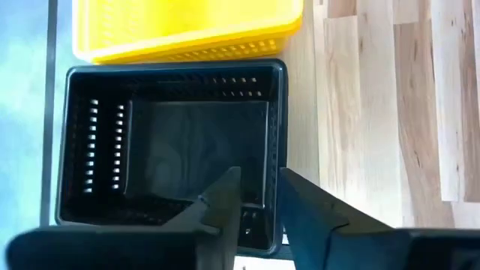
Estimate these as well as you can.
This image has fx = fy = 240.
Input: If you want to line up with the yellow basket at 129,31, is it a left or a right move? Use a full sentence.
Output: Aligning the TCP with the yellow basket at 129,31 requires a shift to the left.
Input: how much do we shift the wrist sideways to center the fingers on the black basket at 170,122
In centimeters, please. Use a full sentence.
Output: To be in line with the black basket at 170,122, the fingertips should slide 7.9 centimeters left.
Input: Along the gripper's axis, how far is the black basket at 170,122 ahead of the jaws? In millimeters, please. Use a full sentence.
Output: In the gripper's forward direction, the gap from the tips to the black basket at 170,122 measures 126 millimeters.
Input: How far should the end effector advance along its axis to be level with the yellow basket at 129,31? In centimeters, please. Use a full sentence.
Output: The axial distance from the jaws to the yellow basket at 129,31 is 13.7 centimeters.
